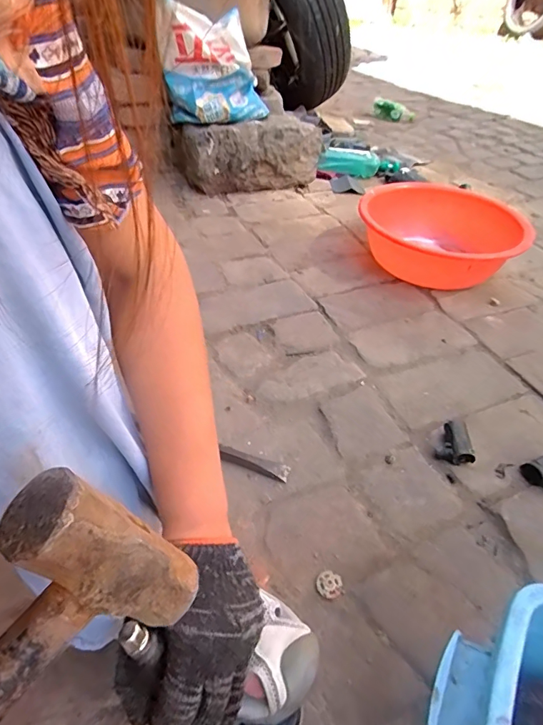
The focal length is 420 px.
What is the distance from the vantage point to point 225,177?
1198 millimetres

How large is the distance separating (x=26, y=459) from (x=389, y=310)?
0.74m

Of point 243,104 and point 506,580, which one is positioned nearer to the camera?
point 506,580

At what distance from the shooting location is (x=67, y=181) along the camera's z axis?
0.22m

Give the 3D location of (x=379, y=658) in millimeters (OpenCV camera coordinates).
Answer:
(106, 289, 426)

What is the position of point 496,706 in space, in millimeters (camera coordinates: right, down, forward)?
(142, 216, 275)

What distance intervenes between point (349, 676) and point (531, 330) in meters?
0.68

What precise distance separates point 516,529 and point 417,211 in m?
0.77

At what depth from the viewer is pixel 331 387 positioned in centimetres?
68.6

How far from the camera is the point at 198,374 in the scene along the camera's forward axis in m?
0.34

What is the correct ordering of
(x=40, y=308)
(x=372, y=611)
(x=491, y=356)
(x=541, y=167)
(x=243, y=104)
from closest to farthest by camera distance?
(x=40, y=308)
(x=372, y=611)
(x=491, y=356)
(x=243, y=104)
(x=541, y=167)

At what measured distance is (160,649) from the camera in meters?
0.27

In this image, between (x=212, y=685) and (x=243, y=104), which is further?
(x=243, y=104)

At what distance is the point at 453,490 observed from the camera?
56.6 centimetres

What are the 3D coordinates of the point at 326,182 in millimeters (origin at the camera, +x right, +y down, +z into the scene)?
(182, -591, 1378)

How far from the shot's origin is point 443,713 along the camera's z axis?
11.80 inches

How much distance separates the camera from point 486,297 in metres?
0.88

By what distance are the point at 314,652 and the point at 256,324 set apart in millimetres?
545

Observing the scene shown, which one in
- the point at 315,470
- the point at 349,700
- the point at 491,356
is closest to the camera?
the point at 349,700

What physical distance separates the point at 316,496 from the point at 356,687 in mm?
198

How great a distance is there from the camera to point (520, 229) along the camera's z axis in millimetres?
900

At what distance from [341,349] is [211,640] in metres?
0.56

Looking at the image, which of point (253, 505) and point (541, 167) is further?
point (541, 167)
